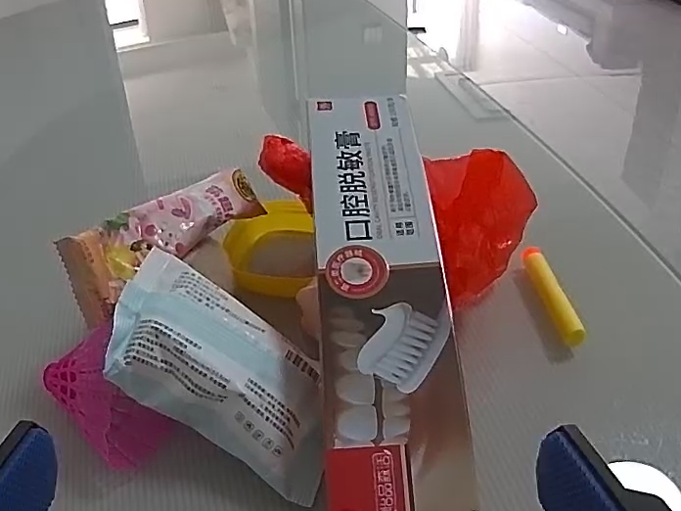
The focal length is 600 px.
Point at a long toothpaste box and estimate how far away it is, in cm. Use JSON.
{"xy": [397, 424], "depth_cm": 20.5}
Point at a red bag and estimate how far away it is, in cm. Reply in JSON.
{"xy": [484, 203], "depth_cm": 26.1}
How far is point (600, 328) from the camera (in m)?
0.29
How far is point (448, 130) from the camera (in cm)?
47.1
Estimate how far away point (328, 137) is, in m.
0.28
